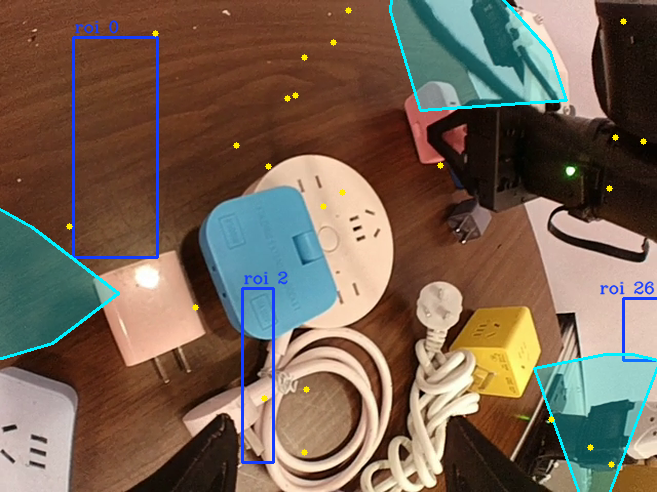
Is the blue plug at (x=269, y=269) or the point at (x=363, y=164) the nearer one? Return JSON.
{"result": "blue plug at (x=269, y=269)"}
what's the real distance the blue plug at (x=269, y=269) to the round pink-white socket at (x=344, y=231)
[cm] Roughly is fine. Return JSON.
{"result_cm": 6}
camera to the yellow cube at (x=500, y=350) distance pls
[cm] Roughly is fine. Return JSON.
{"result_cm": 25}
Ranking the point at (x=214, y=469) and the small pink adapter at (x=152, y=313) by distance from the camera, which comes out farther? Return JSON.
{"result": "small pink adapter at (x=152, y=313)"}
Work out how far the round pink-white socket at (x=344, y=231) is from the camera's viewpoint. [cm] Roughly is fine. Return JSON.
{"result_cm": 20}
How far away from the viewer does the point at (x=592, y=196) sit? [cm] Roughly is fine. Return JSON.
{"result_cm": 15}
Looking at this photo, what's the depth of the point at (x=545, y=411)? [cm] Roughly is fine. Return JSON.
{"result_cm": 40}
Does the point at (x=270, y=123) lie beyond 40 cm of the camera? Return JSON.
{"result": false}
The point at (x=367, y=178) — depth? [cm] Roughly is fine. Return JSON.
{"result_cm": 26}
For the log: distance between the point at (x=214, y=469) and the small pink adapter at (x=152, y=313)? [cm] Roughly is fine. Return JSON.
{"result_cm": 8}
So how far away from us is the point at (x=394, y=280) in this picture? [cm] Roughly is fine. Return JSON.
{"result_cm": 26}
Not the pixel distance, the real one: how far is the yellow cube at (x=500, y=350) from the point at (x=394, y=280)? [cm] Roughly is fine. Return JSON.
{"result_cm": 10}
